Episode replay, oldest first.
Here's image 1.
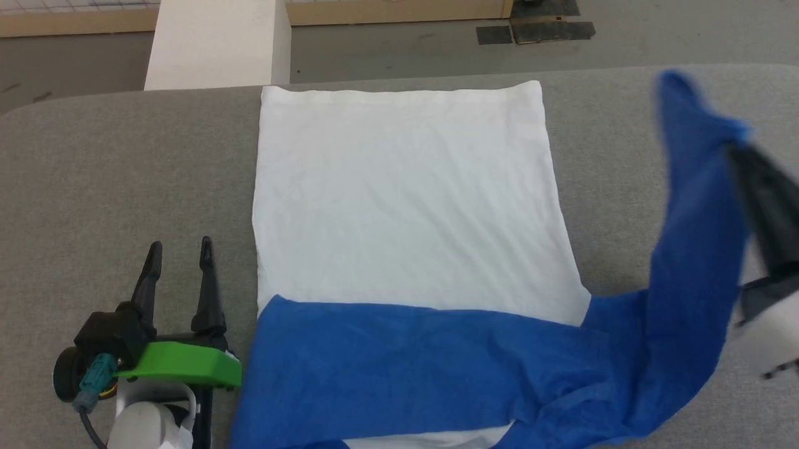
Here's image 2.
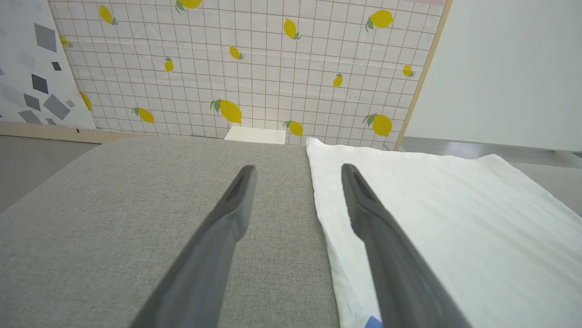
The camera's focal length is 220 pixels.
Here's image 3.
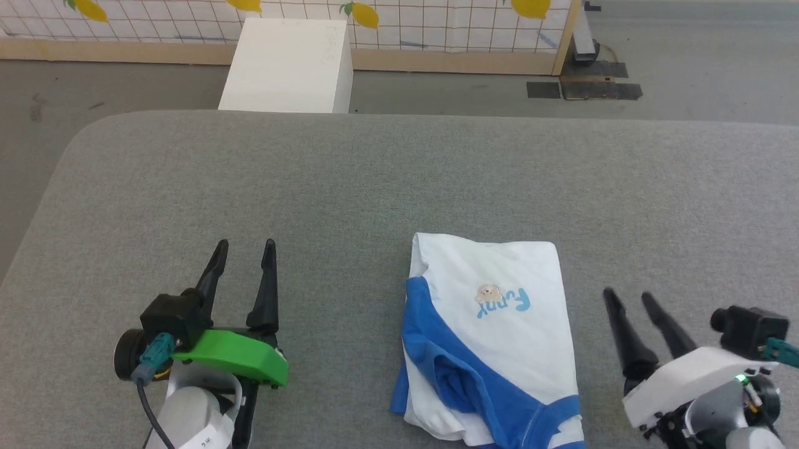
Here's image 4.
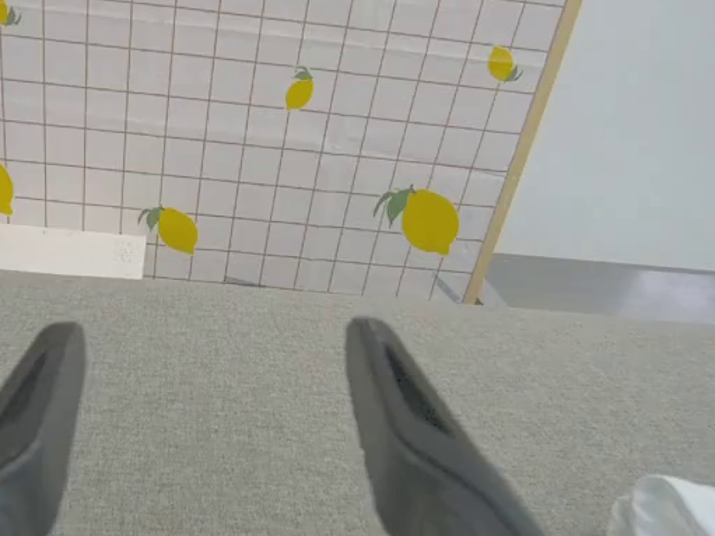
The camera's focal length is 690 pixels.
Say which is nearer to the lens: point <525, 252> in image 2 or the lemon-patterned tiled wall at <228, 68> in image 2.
point <525, 252> in image 2
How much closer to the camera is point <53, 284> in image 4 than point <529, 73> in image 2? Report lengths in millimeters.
545
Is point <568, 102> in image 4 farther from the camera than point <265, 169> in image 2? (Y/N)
Y
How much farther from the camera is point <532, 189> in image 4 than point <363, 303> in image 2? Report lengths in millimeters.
1027
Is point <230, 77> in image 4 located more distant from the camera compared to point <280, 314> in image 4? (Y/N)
Y
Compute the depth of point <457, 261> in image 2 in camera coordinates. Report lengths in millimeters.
204
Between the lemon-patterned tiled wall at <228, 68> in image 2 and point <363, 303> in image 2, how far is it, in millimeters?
796
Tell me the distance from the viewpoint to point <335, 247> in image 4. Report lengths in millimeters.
971
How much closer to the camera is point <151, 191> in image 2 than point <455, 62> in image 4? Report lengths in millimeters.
615
